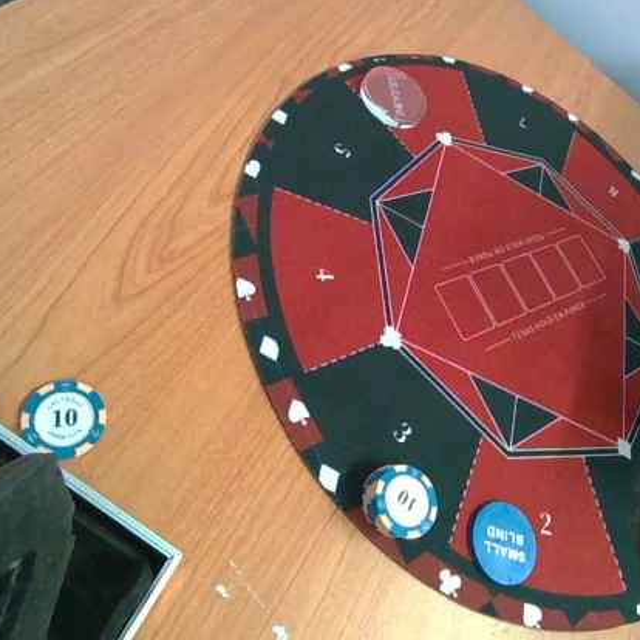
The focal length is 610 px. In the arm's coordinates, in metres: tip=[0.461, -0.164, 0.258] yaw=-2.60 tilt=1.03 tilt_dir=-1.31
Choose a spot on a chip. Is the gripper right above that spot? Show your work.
Chip: pixel (62, 416)
Where the gripper would land: (150, 579)
Gap right in the picture ≈ -0.051 m
Gap up in the picture ≈ 0.074 m
Picture right, in the arm's axes = (cos(yaw), sin(yaw)) = (cos(-2.60), sin(-2.60)) = (-0.857, -0.516)
Picture up, in the arm's axes = (-sin(yaw), cos(yaw)) = (0.516, -0.857)
Move = gap right × picture right + gap up × picture up = -0.051 × (-0.857, -0.516) + 0.074 × (0.516, -0.857) = (0.082, -0.037) m
New position = tip + move = (0.461, -0.164) + (0.082, -0.037) = (0.543, -0.201) m
Length of the move = √(0.082² + (-0.037)²) = 0.090 m
Lined up (within 0.02 m)? 0.090 ≥ 0.02, so no
